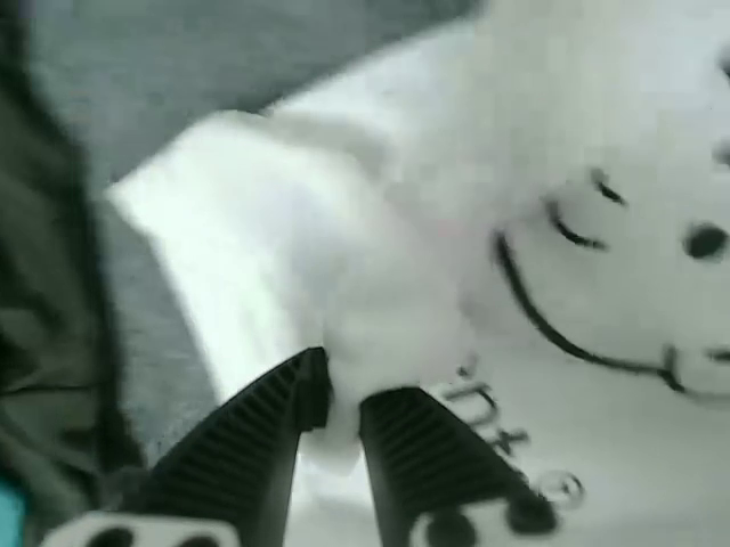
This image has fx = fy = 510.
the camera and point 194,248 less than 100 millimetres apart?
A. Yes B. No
B.
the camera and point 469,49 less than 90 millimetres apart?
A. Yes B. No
B.
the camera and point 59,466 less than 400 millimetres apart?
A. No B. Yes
B.
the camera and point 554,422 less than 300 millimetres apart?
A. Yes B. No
A.
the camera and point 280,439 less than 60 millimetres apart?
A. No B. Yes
A.
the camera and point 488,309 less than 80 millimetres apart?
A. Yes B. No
B.
